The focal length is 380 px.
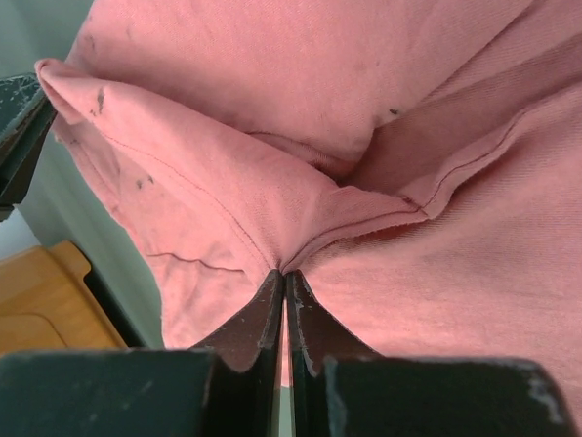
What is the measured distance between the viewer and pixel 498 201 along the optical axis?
0.374 feet

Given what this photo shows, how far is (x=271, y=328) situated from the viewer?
8.9 cm

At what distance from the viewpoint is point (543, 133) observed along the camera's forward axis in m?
0.097

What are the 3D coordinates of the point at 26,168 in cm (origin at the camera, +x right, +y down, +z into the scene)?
(-16.1, -3.0, 23.3)

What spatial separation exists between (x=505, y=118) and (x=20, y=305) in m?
0.449

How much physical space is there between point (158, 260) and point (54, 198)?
0.218 m

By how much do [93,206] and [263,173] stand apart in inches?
10.19

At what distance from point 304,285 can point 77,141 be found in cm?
23.3

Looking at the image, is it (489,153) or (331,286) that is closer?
(489,153)

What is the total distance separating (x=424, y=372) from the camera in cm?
3.2

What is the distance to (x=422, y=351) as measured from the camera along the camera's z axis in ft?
0.535

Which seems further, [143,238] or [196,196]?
[143,238]

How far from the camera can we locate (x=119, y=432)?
29mm

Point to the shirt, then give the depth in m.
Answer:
(276,65), 0.143 m

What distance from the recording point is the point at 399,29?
0.109 metres

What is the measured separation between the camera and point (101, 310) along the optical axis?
0.426 m

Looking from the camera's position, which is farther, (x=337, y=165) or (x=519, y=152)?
(x=337, y=165)

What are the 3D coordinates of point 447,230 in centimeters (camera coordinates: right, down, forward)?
(5.3, 0.4, 12.8)
